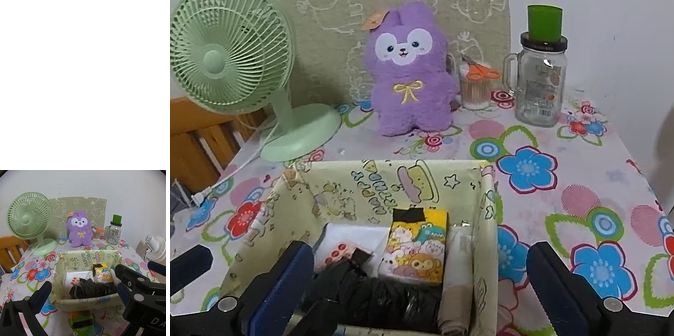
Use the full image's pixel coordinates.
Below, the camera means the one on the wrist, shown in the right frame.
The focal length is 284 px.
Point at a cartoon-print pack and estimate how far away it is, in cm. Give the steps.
Location: (417, 247)
Opposite edges: (387, 241), (445, 248)
Size in the image = √((445 - 387)² + (248 - 241)²) = 58 px
Real size ≈ 4.8 cm
Depth = focal length × real size / size in the image = 284 × 4.8 / 58 = 23.5 cm
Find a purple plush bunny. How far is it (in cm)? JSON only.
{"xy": [410, 73], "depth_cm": 40.6}
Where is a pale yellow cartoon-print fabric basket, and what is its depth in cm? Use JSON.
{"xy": [486, 220], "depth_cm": 18.8}
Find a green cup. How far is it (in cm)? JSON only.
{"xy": [545, 24], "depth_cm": 32.6}
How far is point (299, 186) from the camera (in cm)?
26.7
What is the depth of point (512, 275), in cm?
24.7
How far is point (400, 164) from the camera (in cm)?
24.4
